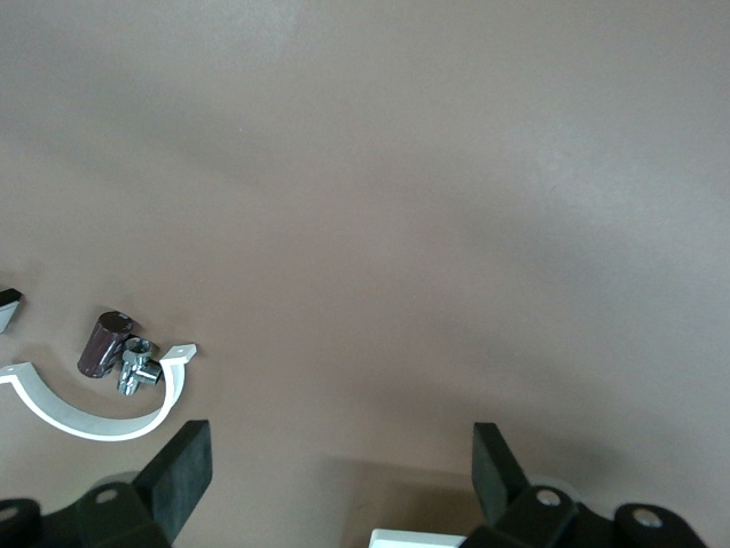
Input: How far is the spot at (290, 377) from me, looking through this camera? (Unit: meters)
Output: 0.443
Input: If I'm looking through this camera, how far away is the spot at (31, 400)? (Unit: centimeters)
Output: 43.5
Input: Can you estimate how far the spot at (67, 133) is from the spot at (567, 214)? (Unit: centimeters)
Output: 41.6
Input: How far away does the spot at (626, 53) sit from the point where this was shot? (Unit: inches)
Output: 12.9
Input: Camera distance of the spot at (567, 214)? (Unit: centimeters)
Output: 37.5
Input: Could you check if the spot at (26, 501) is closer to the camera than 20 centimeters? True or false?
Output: true
